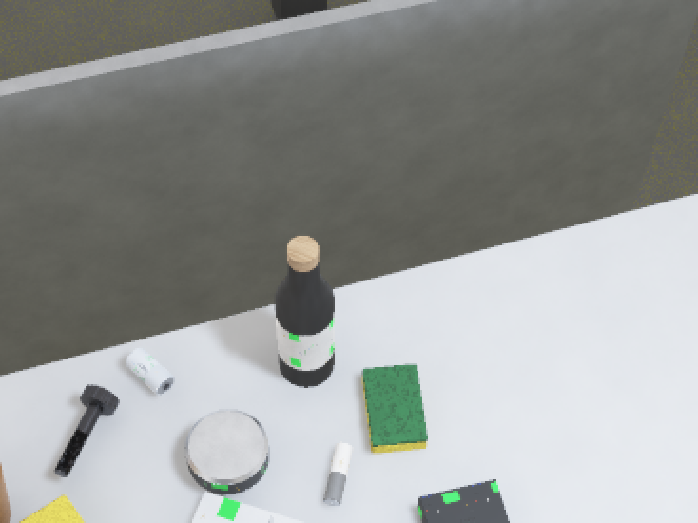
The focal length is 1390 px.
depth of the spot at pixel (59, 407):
4.9 ft.
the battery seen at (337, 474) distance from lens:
4.7 ft.
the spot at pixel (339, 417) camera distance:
4.9 ft.
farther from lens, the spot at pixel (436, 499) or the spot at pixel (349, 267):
The spot at pixel (349, 267).
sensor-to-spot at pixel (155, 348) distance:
5.0 ft.
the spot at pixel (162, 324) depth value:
6.6 ft.
